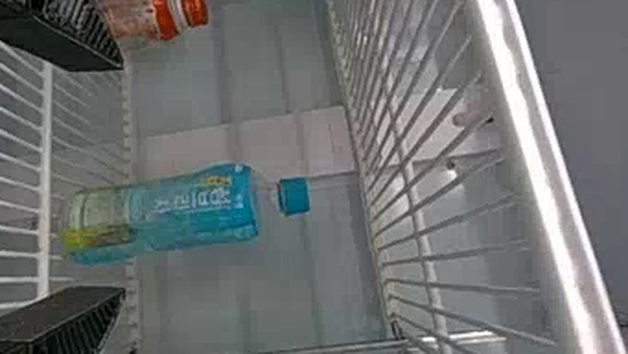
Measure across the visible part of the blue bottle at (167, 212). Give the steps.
True span ≈ 19.8 cm
Opposite edges: (63, 229), (305, 191)
Span in pixels = √((305 − 63)² + (229 − 191)²) = 245 px
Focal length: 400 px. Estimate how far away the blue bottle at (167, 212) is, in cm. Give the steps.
Depth = focal length × true span ÷ span in pixels = 400 × 19.8 ÷ 245 = 32.3 cm
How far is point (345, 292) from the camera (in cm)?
46.1
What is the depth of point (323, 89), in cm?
52.3
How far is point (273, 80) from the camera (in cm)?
53.2
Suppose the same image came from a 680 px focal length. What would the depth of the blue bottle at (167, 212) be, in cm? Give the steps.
Depth = focal length × true span ÷ span in pixels = 680 × 19.8 ÷ 245 = 55.0 cm
